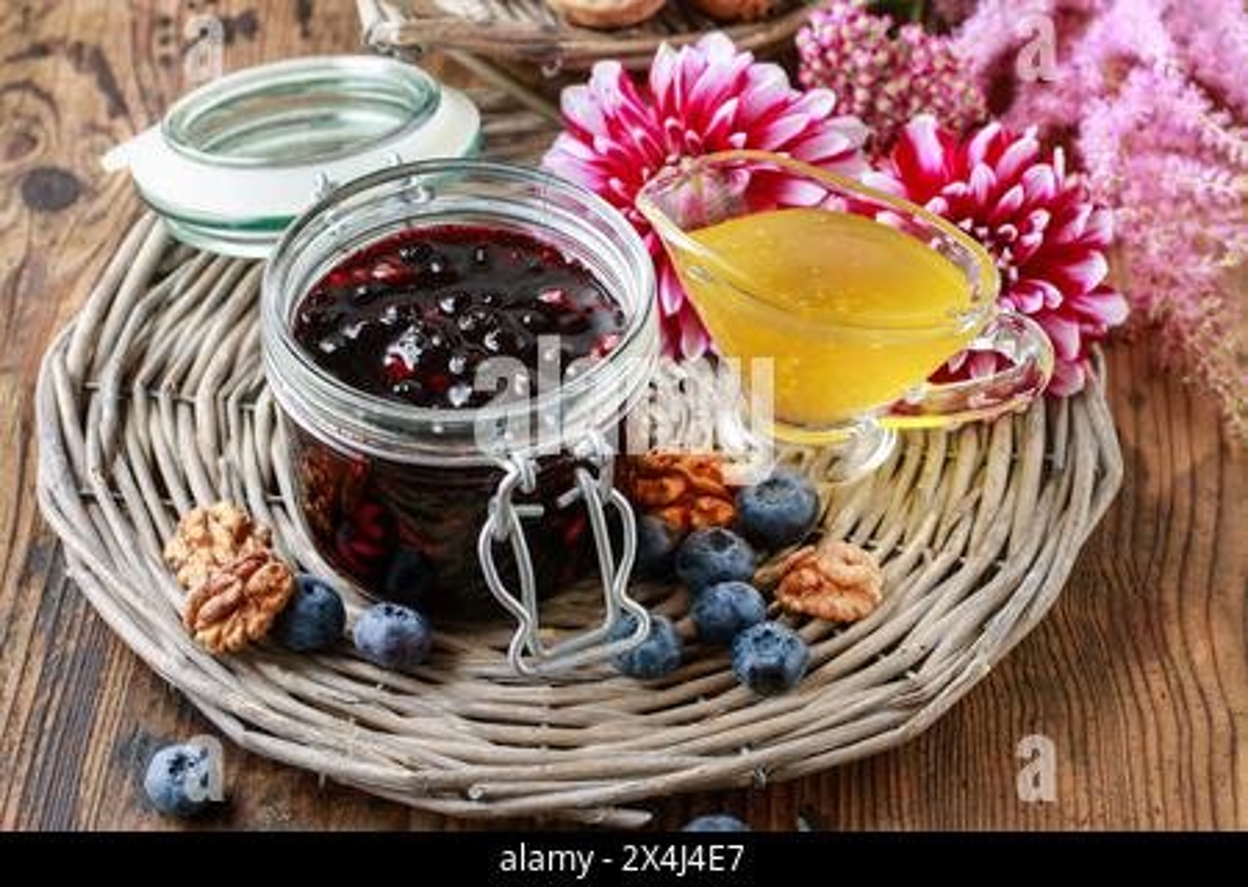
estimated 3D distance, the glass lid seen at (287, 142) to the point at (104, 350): 91 mm
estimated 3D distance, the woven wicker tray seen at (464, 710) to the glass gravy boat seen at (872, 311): 142 mm
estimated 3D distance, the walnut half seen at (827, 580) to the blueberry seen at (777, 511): 23 mm
